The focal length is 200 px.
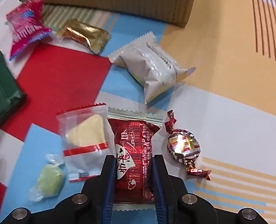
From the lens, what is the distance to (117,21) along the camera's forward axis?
0.678 ft

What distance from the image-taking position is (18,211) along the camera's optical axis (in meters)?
0.064

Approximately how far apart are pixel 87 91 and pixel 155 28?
0.098m

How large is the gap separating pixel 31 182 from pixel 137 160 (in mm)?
105

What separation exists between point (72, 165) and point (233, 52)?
194 millimetres

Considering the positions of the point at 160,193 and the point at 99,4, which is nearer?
the point at 160,193

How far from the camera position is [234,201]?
0.143m

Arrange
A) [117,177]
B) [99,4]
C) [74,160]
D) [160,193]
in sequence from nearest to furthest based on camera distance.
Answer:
1. [160,193]
2. [117,177]
3. [74,160]
4. [99,4]

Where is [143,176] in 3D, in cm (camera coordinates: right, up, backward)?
(0.3, -3.7, -11.2)

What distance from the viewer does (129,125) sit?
0.121 metres

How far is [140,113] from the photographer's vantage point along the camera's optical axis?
129 mm

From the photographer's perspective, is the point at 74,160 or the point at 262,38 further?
the point at 262,38

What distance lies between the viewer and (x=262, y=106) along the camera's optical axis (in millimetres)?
172

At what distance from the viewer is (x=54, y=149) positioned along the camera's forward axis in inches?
6.33

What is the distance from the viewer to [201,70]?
18.4cm

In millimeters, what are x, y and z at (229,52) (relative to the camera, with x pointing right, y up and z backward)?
(98, 63, -192)

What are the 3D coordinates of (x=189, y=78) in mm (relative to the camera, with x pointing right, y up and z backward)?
(48, 31, -182)

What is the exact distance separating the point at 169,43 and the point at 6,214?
0.767 feet

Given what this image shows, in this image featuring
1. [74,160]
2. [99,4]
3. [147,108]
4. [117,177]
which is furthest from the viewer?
[99,4]

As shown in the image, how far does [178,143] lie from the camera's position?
14.7 centimetres

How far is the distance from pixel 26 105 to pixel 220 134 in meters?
0.183

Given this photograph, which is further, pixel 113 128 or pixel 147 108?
pixel 147 108

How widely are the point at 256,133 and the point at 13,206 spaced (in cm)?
23.2
